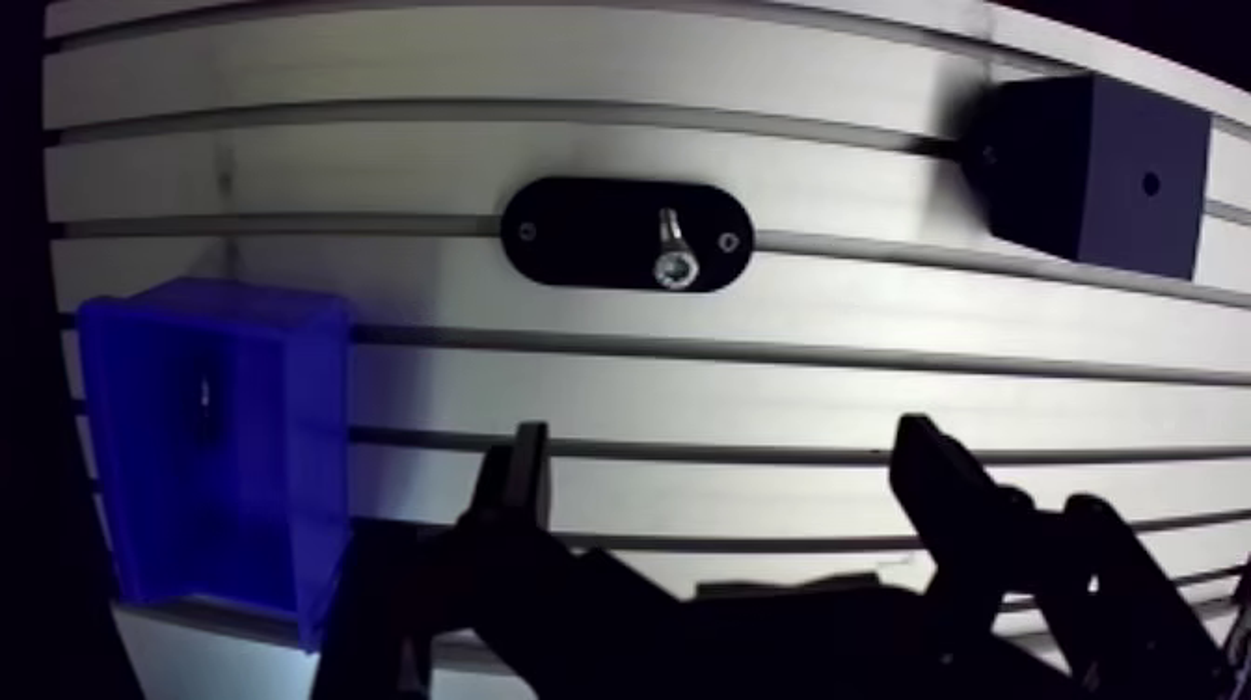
Input: the black oval plate, width
Roughly is fine.
Output: Approx. 2 in
Input: What's the span of the black oval plate along its longest direction? Roughly is fine.
Output: Approx. 4 in
Input: Please report the distance between the lens and the dark cube. Roughly is fine.
Output: Approx. 9 in
